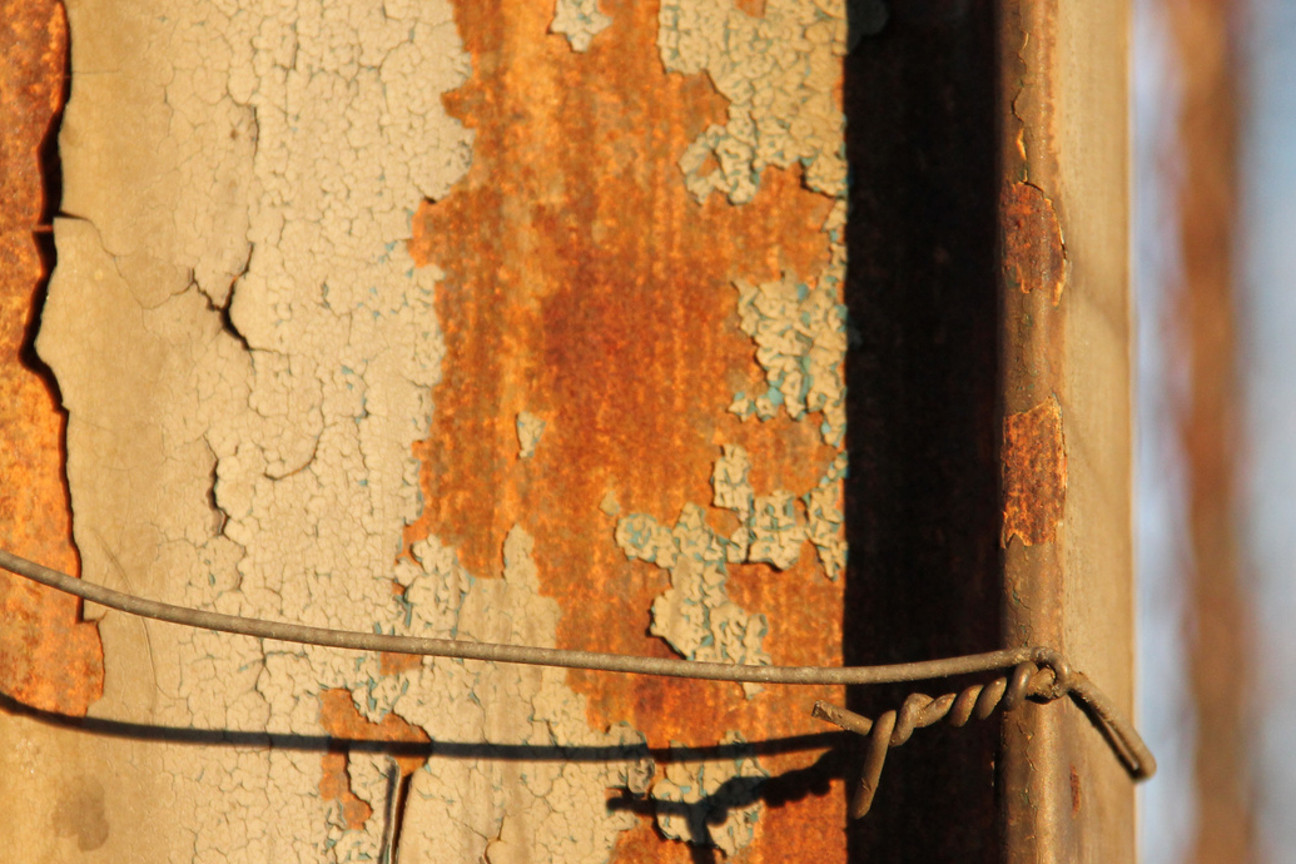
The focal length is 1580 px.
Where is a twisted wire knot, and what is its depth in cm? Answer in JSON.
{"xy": [983, 700], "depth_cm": 9.5}
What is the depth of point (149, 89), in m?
0.112
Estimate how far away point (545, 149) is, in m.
0.110
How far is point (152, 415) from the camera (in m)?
0.109
